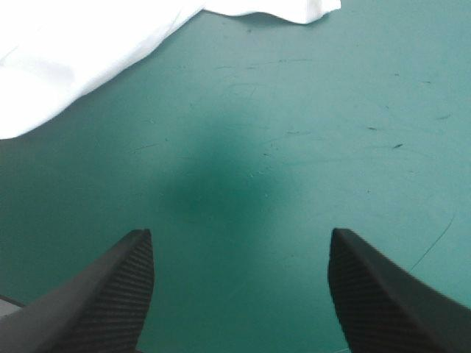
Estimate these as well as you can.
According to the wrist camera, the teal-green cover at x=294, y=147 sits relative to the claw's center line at 0.3 cm up.
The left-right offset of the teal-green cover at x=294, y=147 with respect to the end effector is 3.4 cm right.
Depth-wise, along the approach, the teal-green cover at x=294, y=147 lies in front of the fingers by 10.4 cm.
